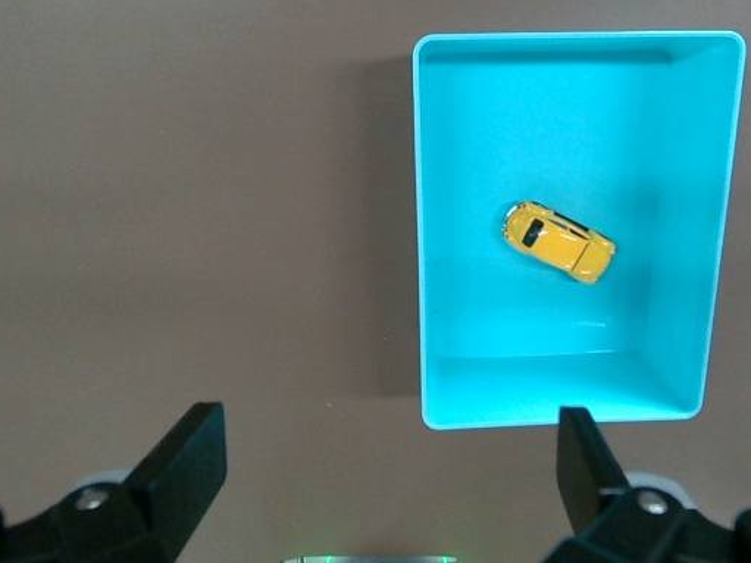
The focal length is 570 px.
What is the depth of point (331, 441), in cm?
59.3
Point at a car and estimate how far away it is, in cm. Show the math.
Location: (557, 243)
Endpoints: (507, 215), (608, 267)
Apparent size = sqrt((608 - 507)^2 + (267 - 215)^2) = 114 px
Actual size ≈ 10.8 cm
Distance from the camera = focal length * actual size / apparent size = 570 * 10.8 / 114 = 54.0 cm
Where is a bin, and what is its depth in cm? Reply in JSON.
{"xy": [578, 40], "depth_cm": 42.2}
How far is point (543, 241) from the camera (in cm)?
51.6
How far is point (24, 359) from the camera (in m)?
0.555
